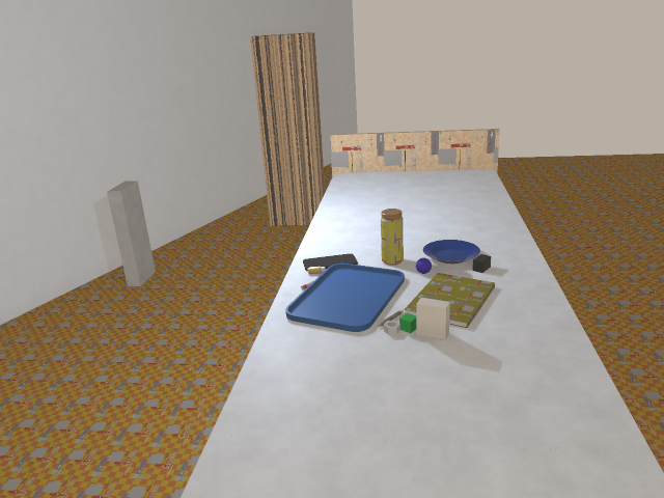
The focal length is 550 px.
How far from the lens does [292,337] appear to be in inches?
48.55

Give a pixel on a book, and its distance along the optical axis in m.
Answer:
[459,294], 1.351 m

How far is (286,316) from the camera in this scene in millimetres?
1320

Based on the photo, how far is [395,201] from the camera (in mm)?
2095

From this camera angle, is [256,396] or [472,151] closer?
[256,396]

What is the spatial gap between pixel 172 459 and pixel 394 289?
1123mm

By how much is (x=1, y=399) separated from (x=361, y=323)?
1.880m

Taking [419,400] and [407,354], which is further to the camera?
[407,354]

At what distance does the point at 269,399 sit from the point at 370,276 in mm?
552

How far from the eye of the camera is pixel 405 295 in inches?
54.72

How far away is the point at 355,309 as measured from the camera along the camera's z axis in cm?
132.9

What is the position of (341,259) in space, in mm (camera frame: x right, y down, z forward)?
(28, 31, 1597)

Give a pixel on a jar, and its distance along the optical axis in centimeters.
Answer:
(392, 237), 152.2 centimeters

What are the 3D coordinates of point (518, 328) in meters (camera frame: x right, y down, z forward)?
(0.408, 0.174, 1.215)

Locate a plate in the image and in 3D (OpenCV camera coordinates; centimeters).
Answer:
[451,251], at (34.9, 0.8, 161.7)

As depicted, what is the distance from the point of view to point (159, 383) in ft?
7.850

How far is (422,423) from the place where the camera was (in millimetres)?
949

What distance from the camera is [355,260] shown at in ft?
5.198

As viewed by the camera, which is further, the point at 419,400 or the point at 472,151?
the point at 472,151

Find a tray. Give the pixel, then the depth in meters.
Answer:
(346, 297), 1.391 meters

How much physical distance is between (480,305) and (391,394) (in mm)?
391
